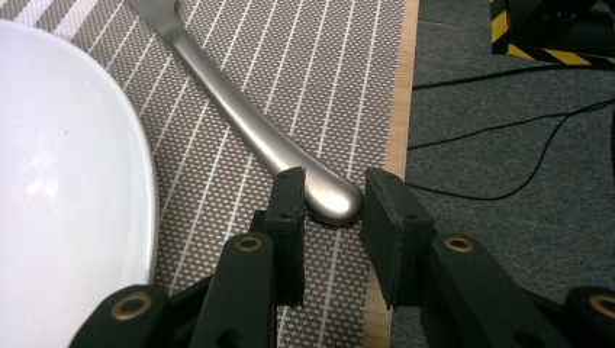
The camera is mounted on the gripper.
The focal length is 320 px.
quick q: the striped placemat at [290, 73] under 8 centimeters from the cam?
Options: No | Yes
No
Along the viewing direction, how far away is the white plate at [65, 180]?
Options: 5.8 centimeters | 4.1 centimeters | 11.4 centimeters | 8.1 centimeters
11.4 centimeters
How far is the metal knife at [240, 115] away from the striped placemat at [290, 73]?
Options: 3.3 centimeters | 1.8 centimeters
3.3 centimeters
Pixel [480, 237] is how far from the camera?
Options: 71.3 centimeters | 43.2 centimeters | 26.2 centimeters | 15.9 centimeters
71.3 centimeters
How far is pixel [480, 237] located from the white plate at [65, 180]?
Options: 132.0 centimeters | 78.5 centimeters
78.5 centimeters
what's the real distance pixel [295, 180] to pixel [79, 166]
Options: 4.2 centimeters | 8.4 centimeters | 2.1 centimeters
8.4 centimeters
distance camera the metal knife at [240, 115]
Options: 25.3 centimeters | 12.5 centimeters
12.5 centimeters
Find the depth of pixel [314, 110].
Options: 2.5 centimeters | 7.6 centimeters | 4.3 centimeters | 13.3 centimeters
13.3 centimeters
